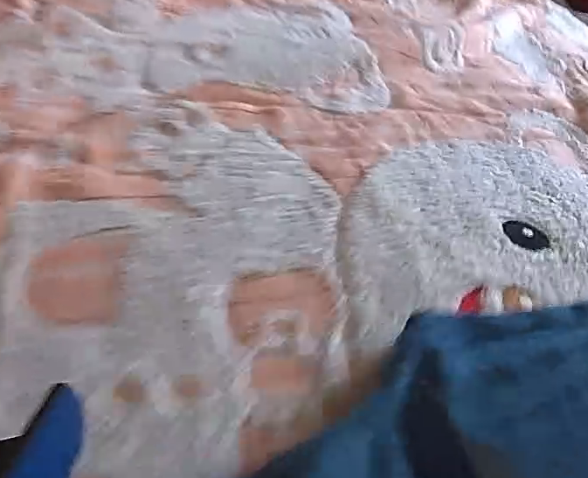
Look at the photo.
[INFO] real distance the bedspread seen at 63,191 to point 273,145: 125 mm.
[INFO] real distance point 266,169 to point 162,49: 184 mm.
[INFO] real distance point 349,319 to point 315,172: 102 mm.
[INFO] real distance point 321,65 to point 364,145: 105 mm.
[INFO] point 273,145 z-depth: 317 mm.
[INFO] depth reading for point 364,145: 331 mm.
[INFO] depth reading for point 315,172: 303 mm.
